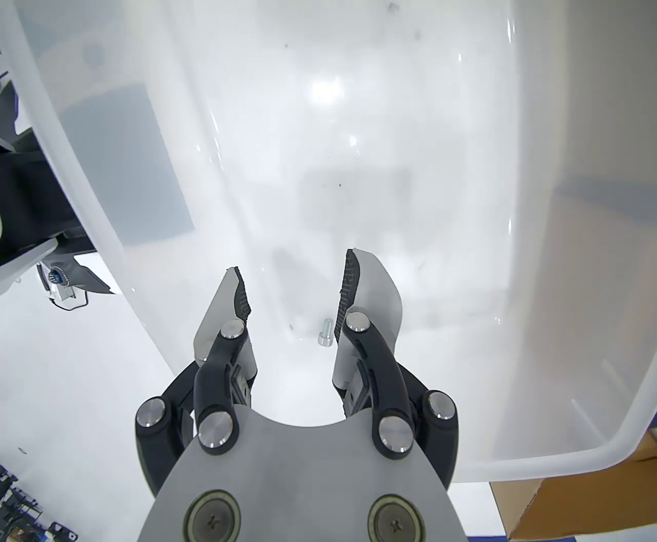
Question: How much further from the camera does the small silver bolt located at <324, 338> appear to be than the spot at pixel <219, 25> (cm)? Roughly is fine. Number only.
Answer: 8

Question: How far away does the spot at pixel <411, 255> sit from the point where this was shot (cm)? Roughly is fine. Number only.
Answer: 17

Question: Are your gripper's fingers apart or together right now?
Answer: The gripper is open, with its fingers apart.

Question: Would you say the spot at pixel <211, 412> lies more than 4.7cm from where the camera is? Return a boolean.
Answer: True

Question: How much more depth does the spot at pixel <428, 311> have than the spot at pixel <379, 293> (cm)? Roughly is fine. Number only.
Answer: 9

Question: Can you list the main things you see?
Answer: Gripper, plastic bin, small metal piece, cardboard

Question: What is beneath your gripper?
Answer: A translucent whitish plastic bin is beneath it.

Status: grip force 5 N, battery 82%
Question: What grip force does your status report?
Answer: 5 N

